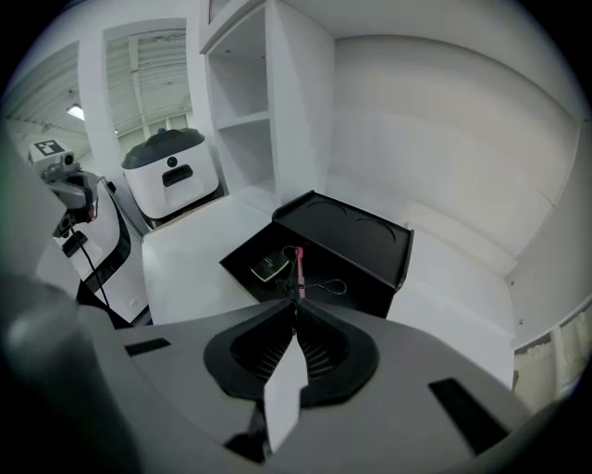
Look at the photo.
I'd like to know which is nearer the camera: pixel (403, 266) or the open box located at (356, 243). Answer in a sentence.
It looks like pixel (403, 266) is nearer.

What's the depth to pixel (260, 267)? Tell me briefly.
Looks like 23.7 cm.

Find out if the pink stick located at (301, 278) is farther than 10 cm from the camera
Yep

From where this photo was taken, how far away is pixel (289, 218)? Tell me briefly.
Depth: 26.6 cm.

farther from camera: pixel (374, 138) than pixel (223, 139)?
Nope

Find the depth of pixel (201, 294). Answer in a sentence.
It's 21.6 cm away.

